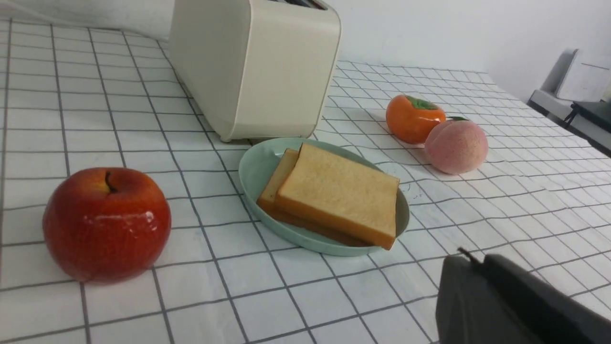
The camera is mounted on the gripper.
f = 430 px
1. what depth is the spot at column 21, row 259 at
It's 29.5 cm away.
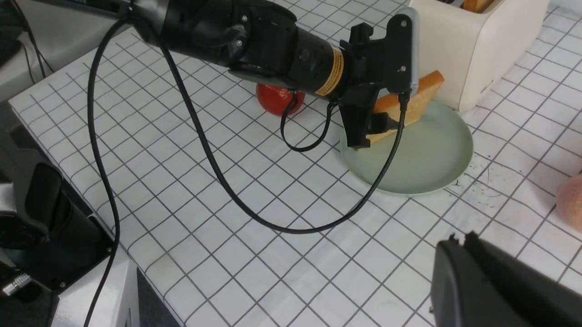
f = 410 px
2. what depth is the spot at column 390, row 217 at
It's 55.9 cm away.
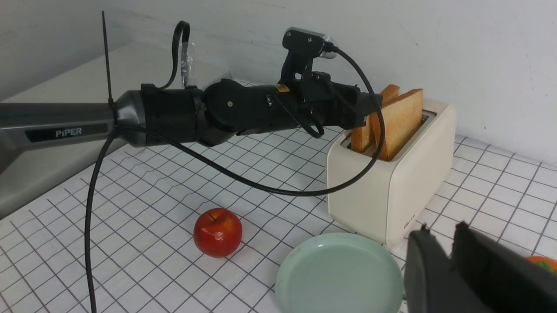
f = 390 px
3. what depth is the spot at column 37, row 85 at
It's 130.5 cm away.
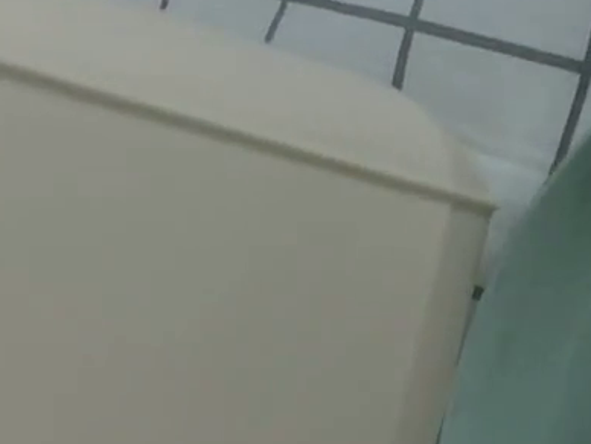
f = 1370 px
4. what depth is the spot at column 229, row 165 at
It's 18.0 cm away.
